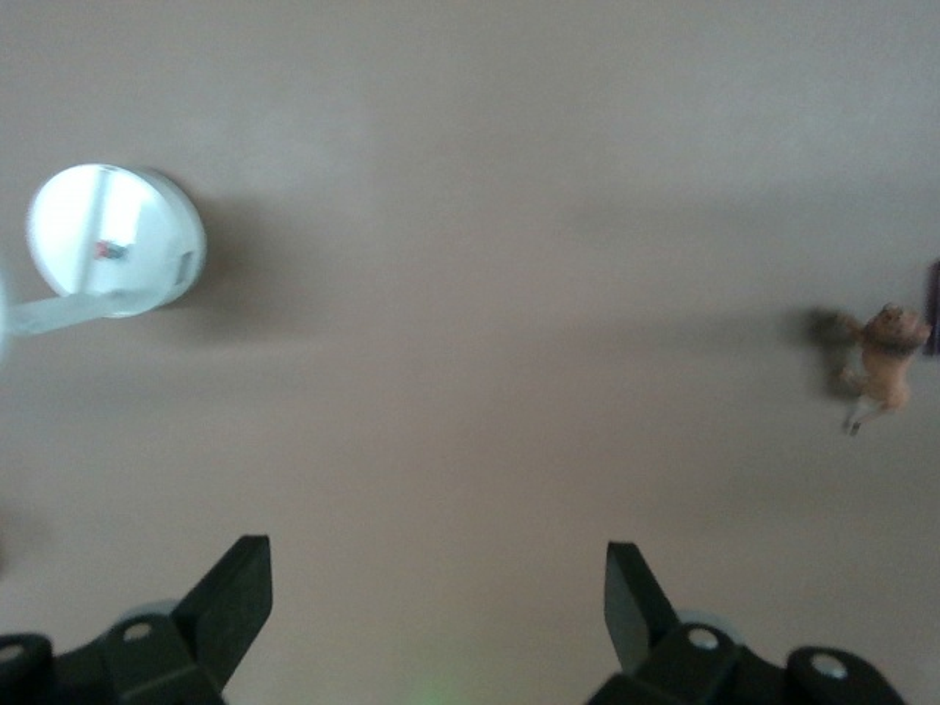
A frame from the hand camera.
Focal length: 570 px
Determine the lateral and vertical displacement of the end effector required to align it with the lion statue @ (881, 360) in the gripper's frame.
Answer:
right by 326 millimetres, up by 37 millimetres
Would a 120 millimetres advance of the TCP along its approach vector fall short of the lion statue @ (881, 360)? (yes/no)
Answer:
yes
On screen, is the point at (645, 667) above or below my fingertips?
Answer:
below
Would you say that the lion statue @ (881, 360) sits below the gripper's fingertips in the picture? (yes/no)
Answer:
no
